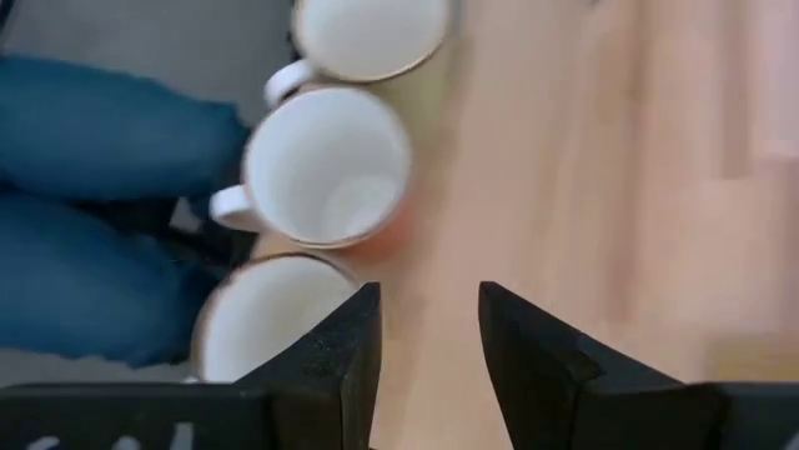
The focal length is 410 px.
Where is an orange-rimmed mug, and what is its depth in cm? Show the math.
Pixel: (322, 191)
Opposite edges: (244, 160), (411, 175)
Size in pixels = sqrt((411 - 244)**2 + (175 - 160)**2) = 168 px
Real size ~ 9.1 cm
Depth = focal length * real size / size in pixels = 410 * 9.1 / 168 = 22.2 cm
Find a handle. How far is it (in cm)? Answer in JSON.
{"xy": [297, 73], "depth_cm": 24.6}
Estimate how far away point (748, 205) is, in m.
0.342
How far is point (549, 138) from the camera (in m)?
0.329
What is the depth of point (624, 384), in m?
0.057
